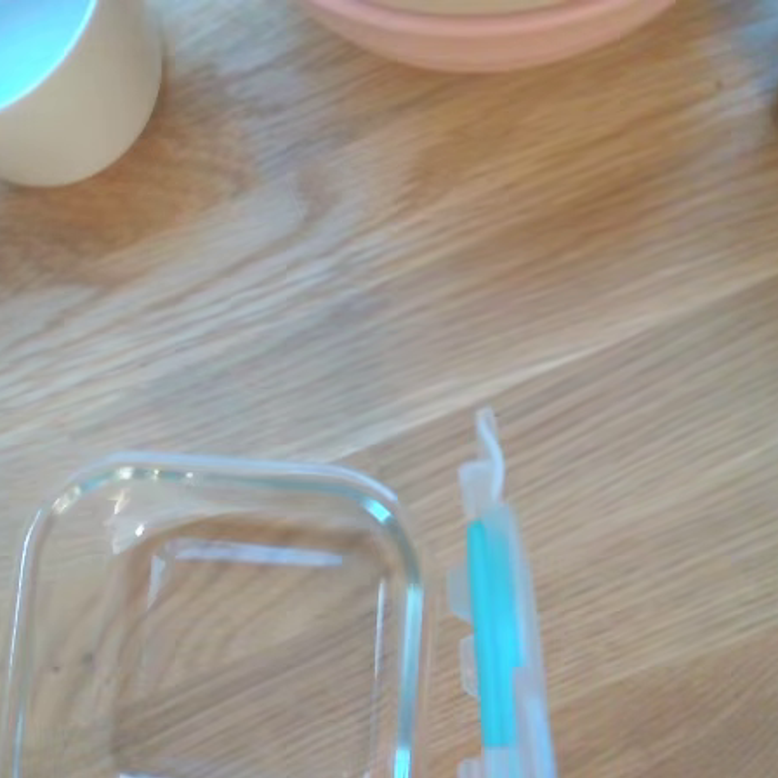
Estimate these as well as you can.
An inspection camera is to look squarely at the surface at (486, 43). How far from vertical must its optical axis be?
87°
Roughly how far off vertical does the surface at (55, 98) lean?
7°
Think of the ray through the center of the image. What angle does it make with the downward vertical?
10°
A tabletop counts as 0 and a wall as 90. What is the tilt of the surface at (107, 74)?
84°
